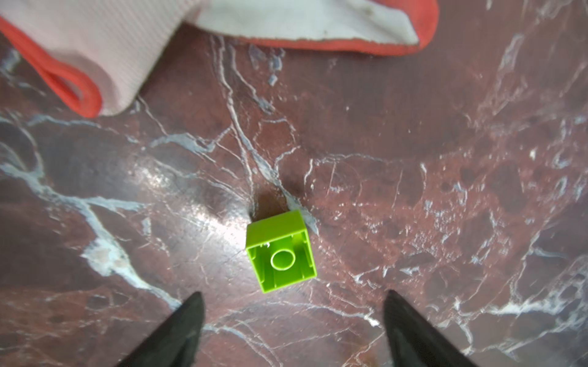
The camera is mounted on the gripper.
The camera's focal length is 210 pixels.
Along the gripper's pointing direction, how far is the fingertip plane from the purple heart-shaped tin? I don't see any purple heart-shaped tin in this image.
At which pixel can you see a loose lime green lego brick, and how far away, in cm? <282, 251>, 11.6 cm
